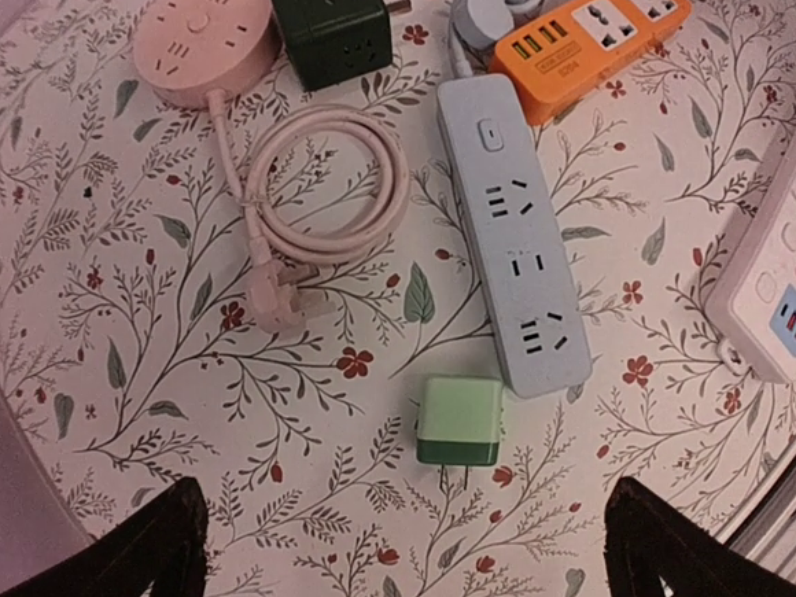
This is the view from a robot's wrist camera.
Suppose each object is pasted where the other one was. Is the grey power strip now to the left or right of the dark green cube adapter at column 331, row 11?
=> Left
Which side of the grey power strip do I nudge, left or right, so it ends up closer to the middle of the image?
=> Right
